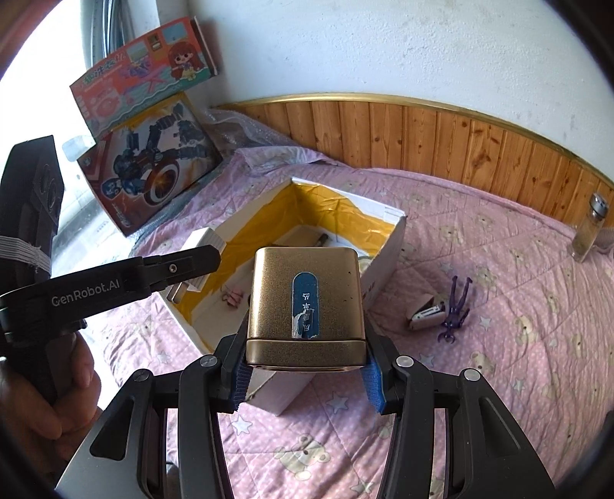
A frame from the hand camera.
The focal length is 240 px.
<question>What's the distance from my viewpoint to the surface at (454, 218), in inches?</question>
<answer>18.7 inches.</answer>
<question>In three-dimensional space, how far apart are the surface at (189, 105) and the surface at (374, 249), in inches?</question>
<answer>31.2 inches.</answer>
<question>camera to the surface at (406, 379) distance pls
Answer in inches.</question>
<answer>2.6 inches.</answer>
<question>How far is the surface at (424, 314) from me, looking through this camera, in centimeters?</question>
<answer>31.0 centimeters.</answer>
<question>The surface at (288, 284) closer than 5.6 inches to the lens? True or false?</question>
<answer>True.</answer>
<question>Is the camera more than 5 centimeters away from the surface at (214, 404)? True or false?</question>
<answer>True.</answer>
